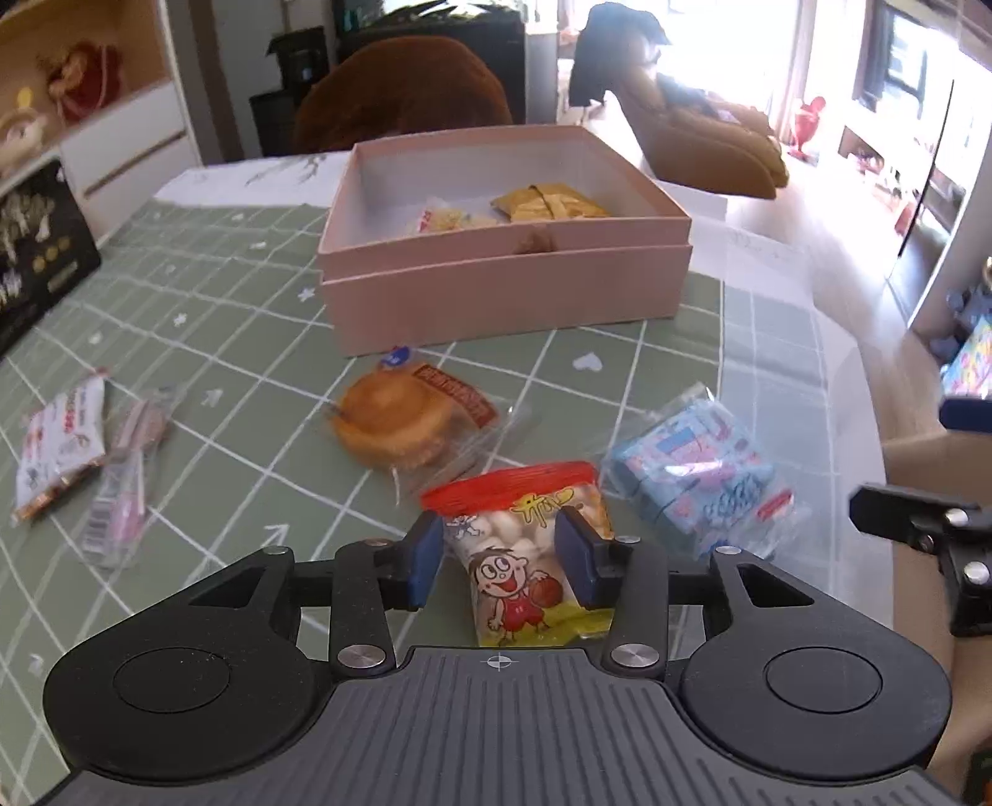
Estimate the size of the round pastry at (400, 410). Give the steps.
Real size: about 4.3 cm
Endpoints: (367, 464), (419, 381)
Apparent size = sqrt((419 - 367)^2 + (464 - 381)^2) = 98 px
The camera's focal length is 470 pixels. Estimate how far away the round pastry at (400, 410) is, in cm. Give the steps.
Depth = focal length * real size / apparent size = 470 * 4.3 / 98 = 20.6 cm
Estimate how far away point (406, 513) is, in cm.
18.8
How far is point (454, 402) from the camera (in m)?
0.20
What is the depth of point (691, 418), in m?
0.20
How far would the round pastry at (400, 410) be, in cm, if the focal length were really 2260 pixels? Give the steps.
Depth = focal length * real size / apparent size = 2260 * 4.3 / 98 = 99.2 cm
